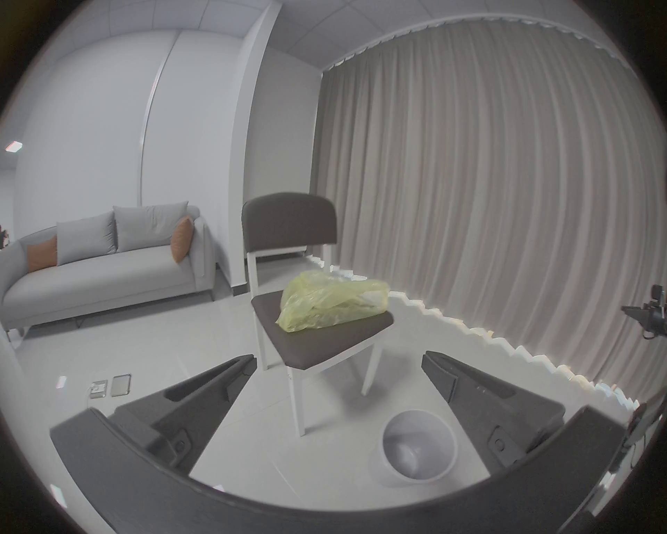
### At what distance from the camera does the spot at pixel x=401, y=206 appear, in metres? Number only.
1.485

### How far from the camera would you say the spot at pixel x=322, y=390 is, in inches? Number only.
28.1

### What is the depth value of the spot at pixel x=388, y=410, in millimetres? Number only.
627

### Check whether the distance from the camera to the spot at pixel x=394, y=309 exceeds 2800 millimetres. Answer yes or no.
no

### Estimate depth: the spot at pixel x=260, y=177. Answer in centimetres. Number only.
189.8

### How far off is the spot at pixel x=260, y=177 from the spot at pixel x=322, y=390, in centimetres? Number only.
216.4

